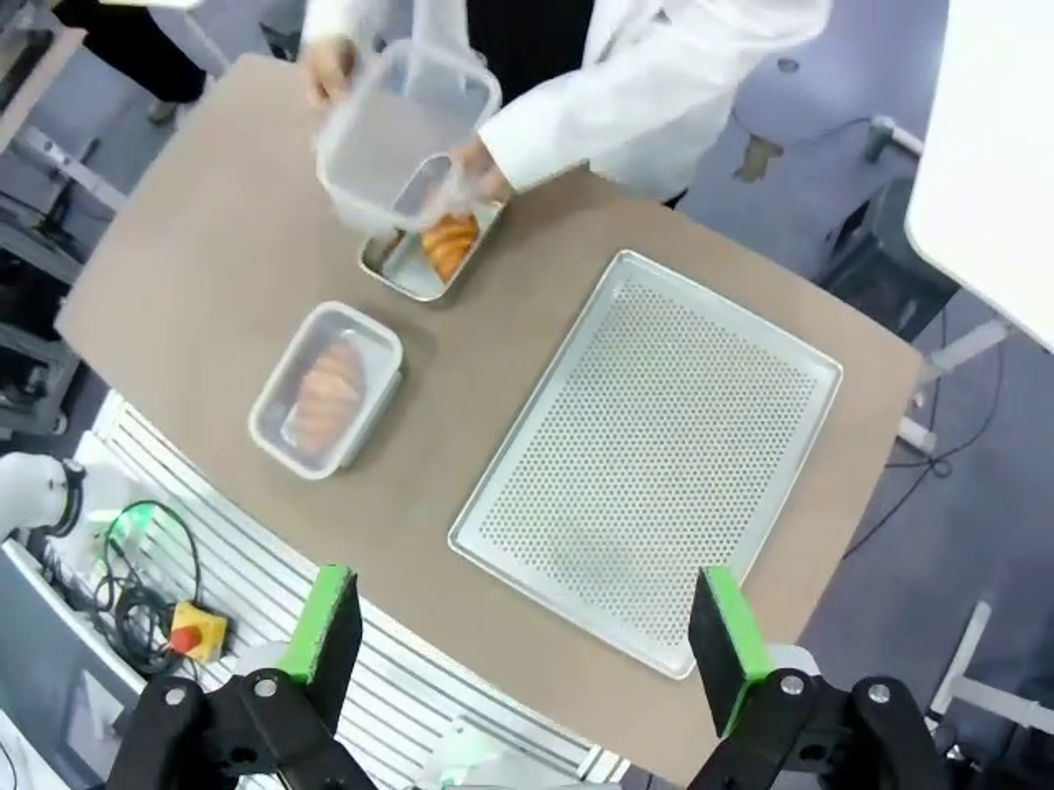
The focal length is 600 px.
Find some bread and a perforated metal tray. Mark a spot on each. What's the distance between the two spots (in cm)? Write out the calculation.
Bread: pixel (452, 237), depth ≈ 69.1 cm
Perforated metal tray: pixel (652, 453), depth ≈ 65.5 cm
Offset in the image plane ≈ 34.3 cm
Depth offset = 69.1 − 65.5 = 3.6 cm
Total distance = √(offset in the image plane² + depth offset²) = √(34.3² + 3.6²) = 34.5 cm
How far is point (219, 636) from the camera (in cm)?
74.0
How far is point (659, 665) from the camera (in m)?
0.598
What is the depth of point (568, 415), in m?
0.674
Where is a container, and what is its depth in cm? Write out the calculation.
Pixel: (335, 321)
Edges: (283, 464), (372, 319)
Apparent size = √((372 − 283)² + (464 − 319)²) = 170 px
Physical size ≈ 19.4 cm
Depth = focal length × physical size / apparent size = 600 × 19.4 / 170 = 68.5 cm
